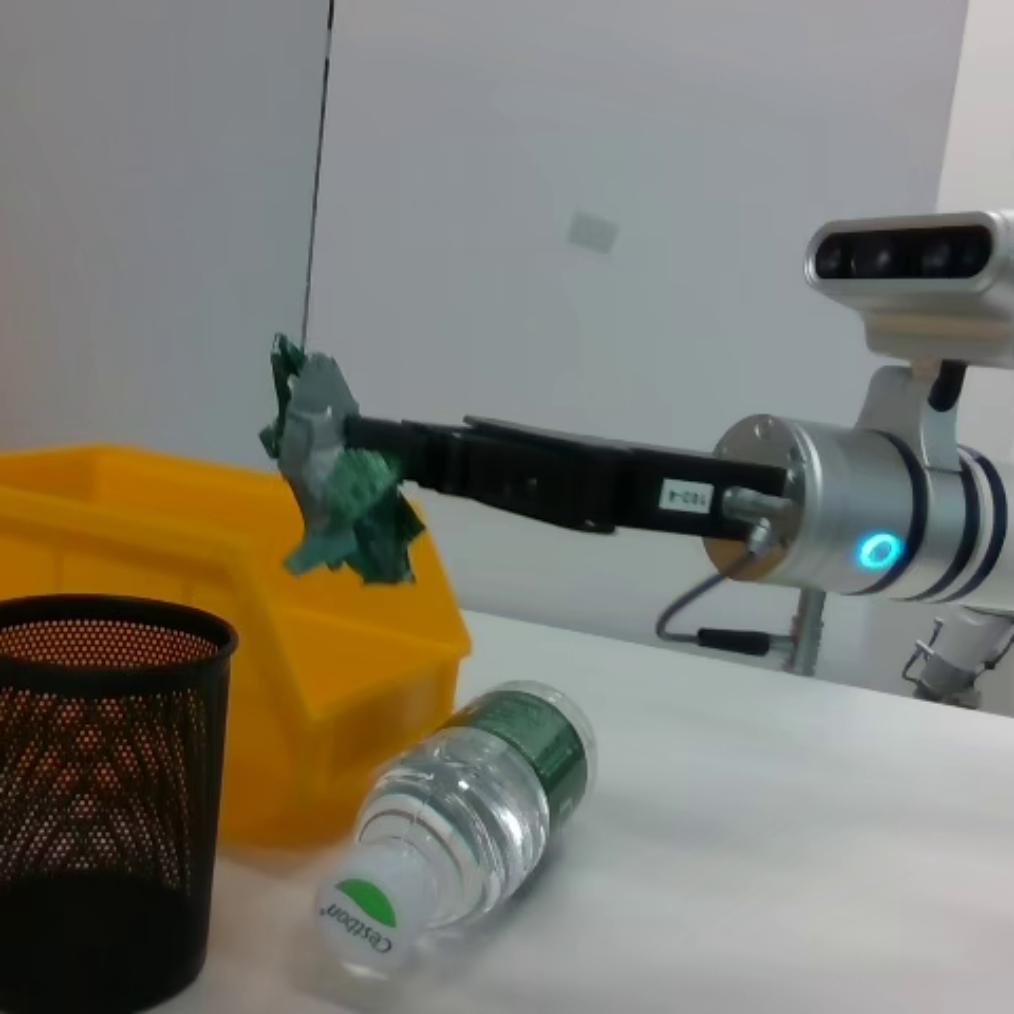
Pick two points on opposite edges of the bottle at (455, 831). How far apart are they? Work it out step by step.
Physical size ≈ 6.0 cm
Edges: (400, 756), (508, 902)
Size in the image = √((508 - 400)² + (902 - 756)²) = 182 px
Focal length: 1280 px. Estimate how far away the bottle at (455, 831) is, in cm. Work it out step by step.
Distance from the camera = focal length · physical size / size in the image = 1280 · 6.0 / 182 = 42.2 cm
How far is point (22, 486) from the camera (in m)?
0.599
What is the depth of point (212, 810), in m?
0.390
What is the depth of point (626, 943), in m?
0.445
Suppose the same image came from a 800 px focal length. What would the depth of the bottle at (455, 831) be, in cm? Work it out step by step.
Distance from the camera = focal length · physical size / size in the image = 800 · 6.0 / 182 = 26.4 cm
